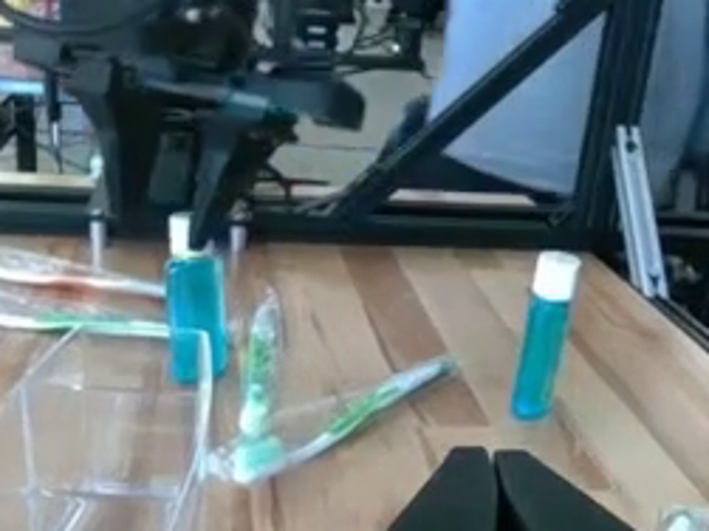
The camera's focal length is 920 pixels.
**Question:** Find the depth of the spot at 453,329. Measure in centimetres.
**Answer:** Approx. 68.0 centimetres

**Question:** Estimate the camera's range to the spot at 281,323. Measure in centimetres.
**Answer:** Approx. 66.3 centimetres

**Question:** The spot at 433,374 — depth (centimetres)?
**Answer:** Approx. 59.2 centimetres

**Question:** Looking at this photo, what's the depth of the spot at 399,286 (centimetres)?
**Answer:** Approx. 75.6 centimetres

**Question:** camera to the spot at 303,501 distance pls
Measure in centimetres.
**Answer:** Approx. 45.8 centimetres

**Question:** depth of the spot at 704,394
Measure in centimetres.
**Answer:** Approx. 60.6 centimetres

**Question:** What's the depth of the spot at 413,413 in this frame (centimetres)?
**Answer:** Approx. 55.1 centimetres

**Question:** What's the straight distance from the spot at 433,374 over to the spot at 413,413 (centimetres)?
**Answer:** Approx. 4.8 centimetres

